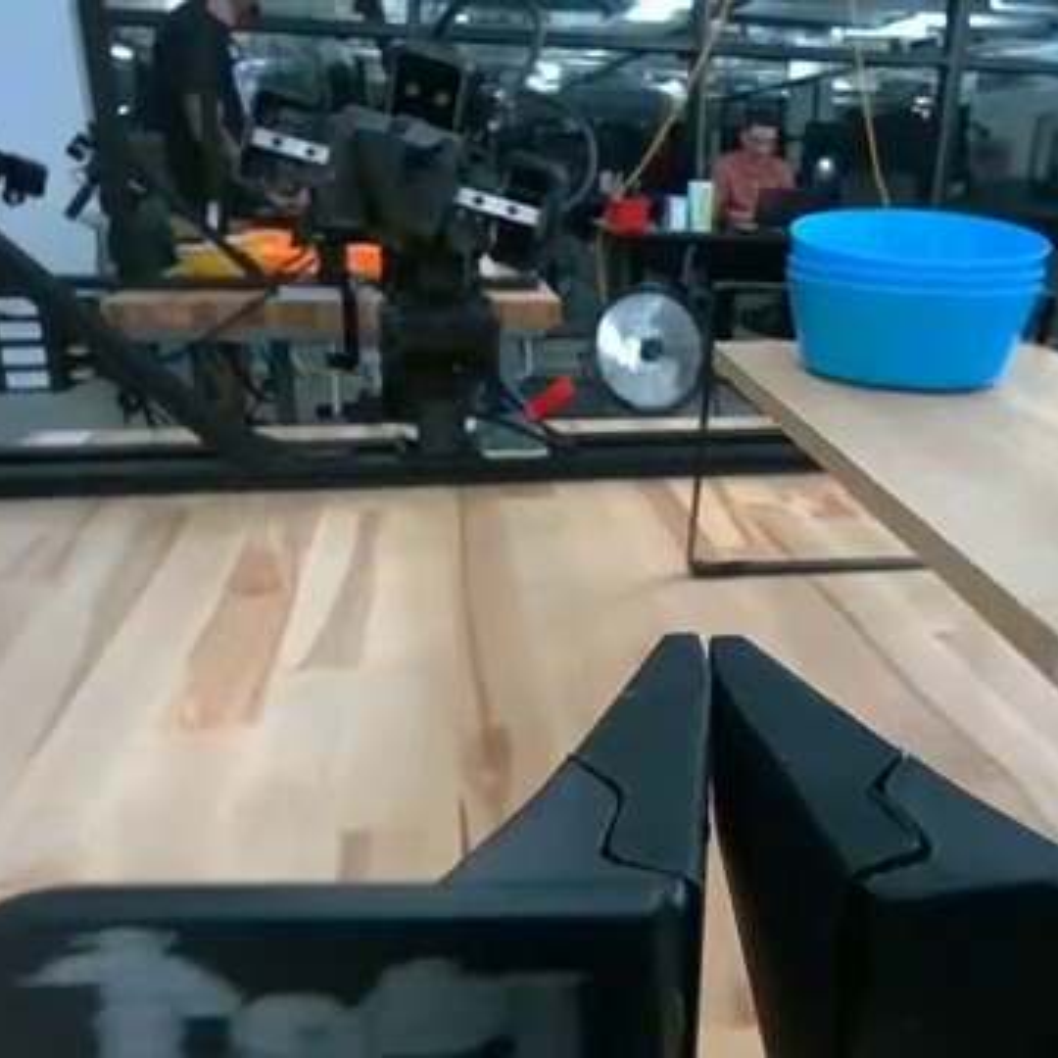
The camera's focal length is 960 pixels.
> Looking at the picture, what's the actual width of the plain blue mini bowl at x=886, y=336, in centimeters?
4.2
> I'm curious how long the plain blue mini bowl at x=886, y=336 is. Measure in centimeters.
9.7
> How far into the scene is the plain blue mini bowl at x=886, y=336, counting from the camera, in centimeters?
41.1
